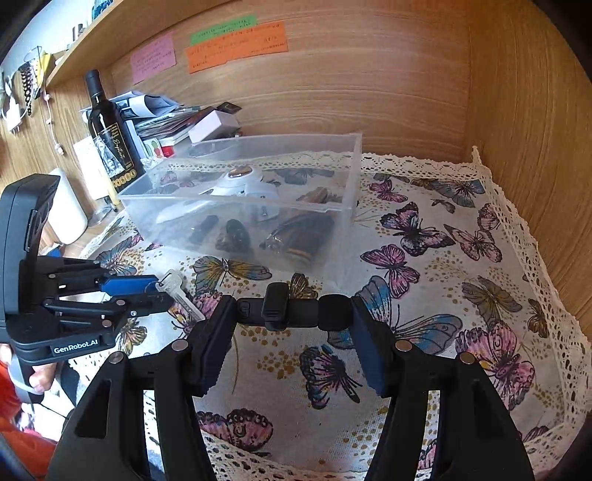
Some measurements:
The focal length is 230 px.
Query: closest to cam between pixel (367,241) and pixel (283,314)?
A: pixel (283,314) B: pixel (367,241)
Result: A
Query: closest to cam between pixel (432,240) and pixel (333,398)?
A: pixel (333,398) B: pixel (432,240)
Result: A
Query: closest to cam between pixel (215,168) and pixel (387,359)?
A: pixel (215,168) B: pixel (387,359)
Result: B
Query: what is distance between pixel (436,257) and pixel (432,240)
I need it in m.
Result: 0.023 meters.
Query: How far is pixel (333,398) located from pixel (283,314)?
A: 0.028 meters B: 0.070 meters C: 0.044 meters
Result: B
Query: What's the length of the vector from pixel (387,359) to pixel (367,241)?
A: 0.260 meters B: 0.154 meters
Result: B
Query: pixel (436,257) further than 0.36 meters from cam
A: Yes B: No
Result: B
